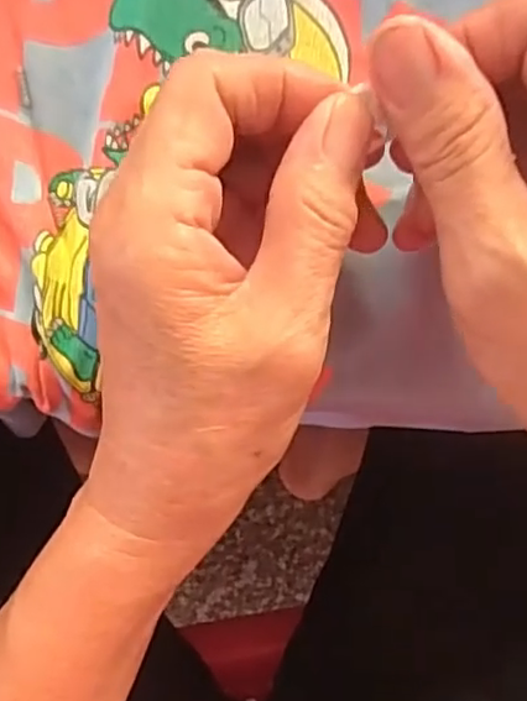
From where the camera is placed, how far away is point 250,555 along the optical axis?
2.546 ft

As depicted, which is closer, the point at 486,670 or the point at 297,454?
the point at 486,670

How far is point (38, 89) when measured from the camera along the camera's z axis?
243 millimetres

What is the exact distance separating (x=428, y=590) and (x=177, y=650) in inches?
6.35

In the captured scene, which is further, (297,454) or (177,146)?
(297,454)

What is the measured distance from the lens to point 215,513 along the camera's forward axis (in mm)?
201

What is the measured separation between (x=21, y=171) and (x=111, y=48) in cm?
4.9

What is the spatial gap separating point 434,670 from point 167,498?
0.251 meters

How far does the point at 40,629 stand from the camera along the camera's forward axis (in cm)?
20.8

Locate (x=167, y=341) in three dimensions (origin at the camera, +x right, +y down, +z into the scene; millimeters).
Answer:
(-24, -1, 181)

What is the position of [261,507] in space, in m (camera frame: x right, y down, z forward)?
(-0.003, 0.172, 0.780)

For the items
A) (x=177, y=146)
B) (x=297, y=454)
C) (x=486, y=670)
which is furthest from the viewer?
(x=297, y=454)

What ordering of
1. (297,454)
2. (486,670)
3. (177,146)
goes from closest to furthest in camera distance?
(177,146), (486,670), (297,454)

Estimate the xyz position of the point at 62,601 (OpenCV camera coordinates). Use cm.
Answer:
(-5.9, 7.4, 20.7)

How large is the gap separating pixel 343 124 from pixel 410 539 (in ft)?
0.887

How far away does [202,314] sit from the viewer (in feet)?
0.599

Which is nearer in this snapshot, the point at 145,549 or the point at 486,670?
the point at 145,549

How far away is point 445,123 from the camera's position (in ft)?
0.609

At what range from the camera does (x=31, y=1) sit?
0.805 feet

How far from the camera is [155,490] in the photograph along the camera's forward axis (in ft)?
0.642

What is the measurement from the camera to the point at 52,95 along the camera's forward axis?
24.3 centimetres

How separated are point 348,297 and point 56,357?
0.097 m

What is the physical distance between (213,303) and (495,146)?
0.077 meters
